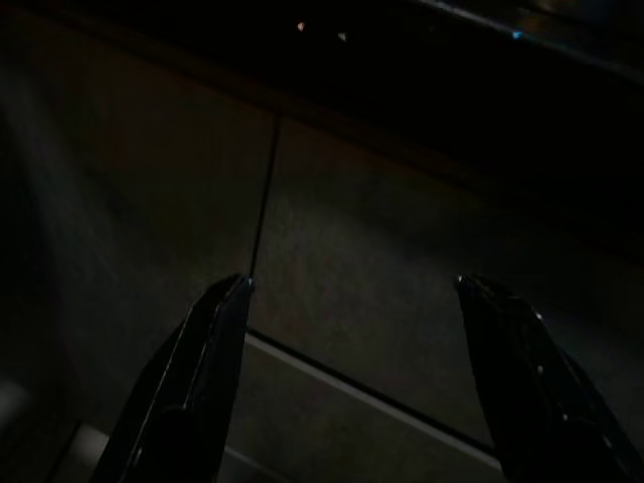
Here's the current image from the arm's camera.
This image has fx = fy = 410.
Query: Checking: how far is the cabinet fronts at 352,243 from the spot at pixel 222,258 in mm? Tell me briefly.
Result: Estimated: 93 mm.
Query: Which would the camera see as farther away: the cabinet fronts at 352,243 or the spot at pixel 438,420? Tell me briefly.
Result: My answer is the spot at pixel 438,420.
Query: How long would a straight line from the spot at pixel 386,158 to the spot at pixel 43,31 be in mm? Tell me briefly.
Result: Looks like 204 mm.
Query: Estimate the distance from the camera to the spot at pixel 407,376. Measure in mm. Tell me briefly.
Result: It's roughly 253 mm from the lens.
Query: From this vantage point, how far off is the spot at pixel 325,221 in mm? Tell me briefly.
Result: Roughly 217 mm.
